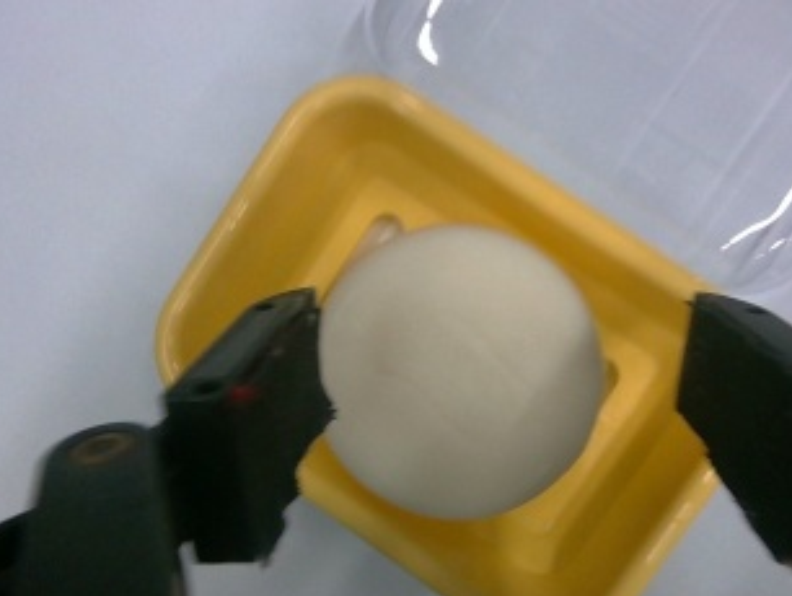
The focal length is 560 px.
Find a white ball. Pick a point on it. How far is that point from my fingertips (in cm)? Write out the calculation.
Where the fingertips would meet: pixel (501, 343), depth ≈ 11.2 cm
White ball: pixel (464, 358), depth ≈ 12.1 cm
Forward = object depth - fingertip depth = 12.1 - 11.2 = 0.9 cm
Right of the fingertips ≈ -0.7 cm
Down from the fingertips ≈ 0.4 cm
Distance = sqrt(forward^2 + right^2 + down^2) = sqrt(0.9^2 + (-0.7)^2 + 0.4^2) = 1.2 cm
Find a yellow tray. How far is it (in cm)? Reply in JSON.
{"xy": [368, 164], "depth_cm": 16.2}
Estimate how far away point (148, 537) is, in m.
0.053
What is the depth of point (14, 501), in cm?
18.2
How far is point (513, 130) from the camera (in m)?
0.165
